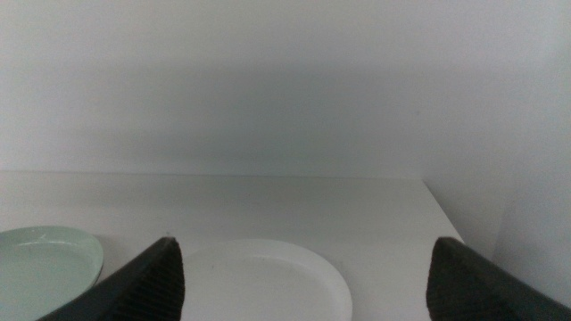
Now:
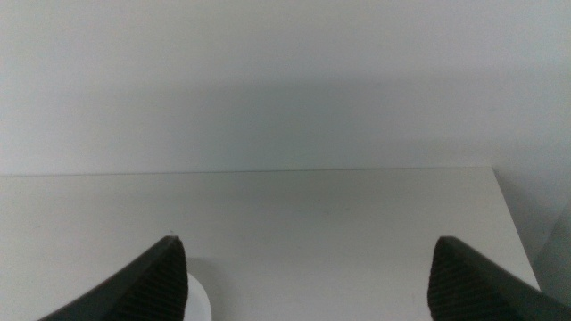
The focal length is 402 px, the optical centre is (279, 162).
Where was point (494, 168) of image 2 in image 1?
[424, 181]
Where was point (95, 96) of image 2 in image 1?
[31, 71]
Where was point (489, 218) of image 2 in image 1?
[421, 211]
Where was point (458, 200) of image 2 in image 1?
[391, 199]
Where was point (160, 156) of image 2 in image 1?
[87, 149]
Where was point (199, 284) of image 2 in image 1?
[98, 246]
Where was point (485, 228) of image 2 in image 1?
[418, 218]
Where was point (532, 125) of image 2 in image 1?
[455, 131]
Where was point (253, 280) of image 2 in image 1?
hidden
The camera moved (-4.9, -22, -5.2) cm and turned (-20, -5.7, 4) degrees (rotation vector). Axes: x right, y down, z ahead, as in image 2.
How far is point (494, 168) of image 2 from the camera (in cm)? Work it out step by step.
In image 1: (424, 181)
Lens distortion: small
With the camera's turn undone = (424, 181) rotated by (20, 5.7, -4) degrees = (476, 21)
Shift in y = 21 - 168 = -147 px
Pixels from centre = 21 - 162 = -141 px
Depth = (focal length * move down - pixels from centre * move ahead) / shift = (402 * (-22) - (-141) * (-5.2)) / (-147) = (-8844 - 733.2) / (-147) = -9577.2 / (-147) = 65.2 cm
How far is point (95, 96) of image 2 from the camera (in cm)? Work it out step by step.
In image 1: (31, 71)
Lens distortion: small
With the camera's turn undone = (31, 71) rotated by (20, 5.7, -4) degrees = (42, -66)
Shift in y = -66 - 96 = -162 px
Pixels from centre = -66 - 162 = -228 px
Depth = (focal length * move down - pixels from centre * move ahead) / shift = (402 * (-22) - (-228) * (-5.2)) / (-162) = (-8844 - 1185.6) / (-162) = -10029.6 / (-162) = 61.9 cm
